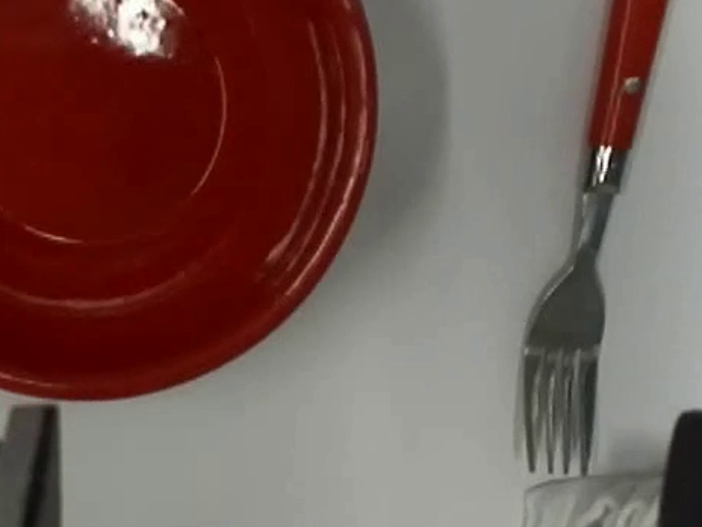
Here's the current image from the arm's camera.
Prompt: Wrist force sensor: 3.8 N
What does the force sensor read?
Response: The wrist force sensor reads 3.8 N.

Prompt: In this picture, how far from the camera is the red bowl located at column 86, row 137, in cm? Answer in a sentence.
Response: The z-distance from the camera to the red bowl located at column 86, row 137 is 34.6 cm.

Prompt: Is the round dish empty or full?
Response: It looks empty.

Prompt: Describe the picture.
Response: A shiny red dish and a red-handled metal fork sit on a pale surface, with part of a whitish object at the bottom right and dark gripper parts at the lower edges.

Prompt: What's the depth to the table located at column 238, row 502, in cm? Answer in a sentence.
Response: The range from the camera to the table located at column 238, row 502 is 38.5 cm.

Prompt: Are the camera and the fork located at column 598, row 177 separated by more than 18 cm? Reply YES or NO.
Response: YES

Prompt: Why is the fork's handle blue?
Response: It isn't blue; it's red.

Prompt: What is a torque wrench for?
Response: It tightens bolts or nuts to a set torque.

